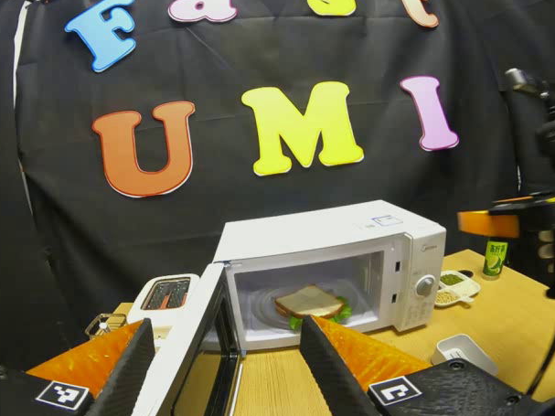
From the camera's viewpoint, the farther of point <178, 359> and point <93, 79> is point <93, 79>.
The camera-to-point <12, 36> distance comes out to 47 centimeters.
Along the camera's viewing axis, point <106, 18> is 63 centimeters out.
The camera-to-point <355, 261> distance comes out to 61 centimeters.
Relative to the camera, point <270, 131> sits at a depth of 79 centimeters.
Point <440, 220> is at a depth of 89 centimeters.
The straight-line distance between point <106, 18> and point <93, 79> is 27 centimeters.
